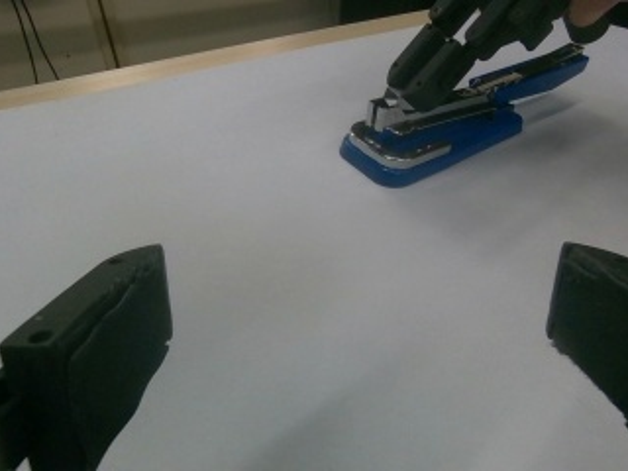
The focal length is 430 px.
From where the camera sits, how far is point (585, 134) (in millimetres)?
310

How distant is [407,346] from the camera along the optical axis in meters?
0.174

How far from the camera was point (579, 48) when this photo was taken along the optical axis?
12.90 inches

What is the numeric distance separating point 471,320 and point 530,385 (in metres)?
0.033

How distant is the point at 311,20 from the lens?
167.1 centimetres

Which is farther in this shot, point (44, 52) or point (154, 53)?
point (154, 53)

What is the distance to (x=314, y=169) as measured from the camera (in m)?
0.266

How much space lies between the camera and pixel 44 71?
1175 mm

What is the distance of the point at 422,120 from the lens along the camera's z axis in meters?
0.262

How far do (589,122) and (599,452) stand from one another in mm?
267

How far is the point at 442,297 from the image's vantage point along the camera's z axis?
0.193m

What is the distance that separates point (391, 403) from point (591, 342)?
0.089 m

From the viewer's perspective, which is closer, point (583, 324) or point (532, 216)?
point (583, 324)

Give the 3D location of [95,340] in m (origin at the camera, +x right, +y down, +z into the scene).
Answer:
(-0.033, 0.016, 0.064)

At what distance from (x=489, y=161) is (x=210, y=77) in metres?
0.238

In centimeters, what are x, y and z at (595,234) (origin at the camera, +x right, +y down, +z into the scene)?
(15.1, -0.1, 22.7)

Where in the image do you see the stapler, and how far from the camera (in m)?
[432, 138], 0.265 m

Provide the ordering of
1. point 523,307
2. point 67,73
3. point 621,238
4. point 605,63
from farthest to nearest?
point 67,73 → point 605,63 → point 621,238 → point 523,307
